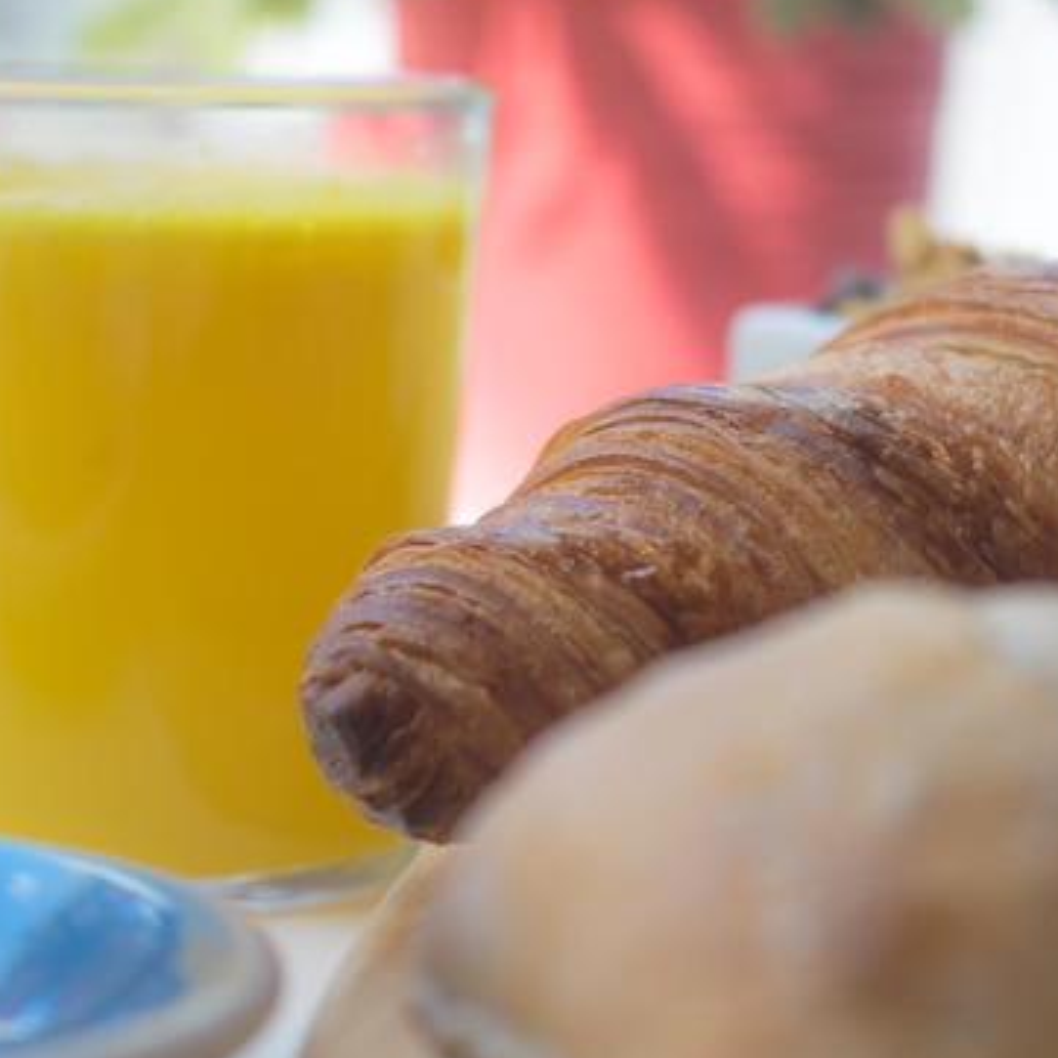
Measured in 3D, the distance from the glass of orange juice @ (136, 420) to the glass rim @ (124, 86) is 4.3 cm.
Between the spot at (707, 725) and the glass of orange juice @ (136, 420), the object deeper in the scene is the glass of orange juice @ (136, 420).
Measured from the camera, the glass rim is 49.0 cm away.
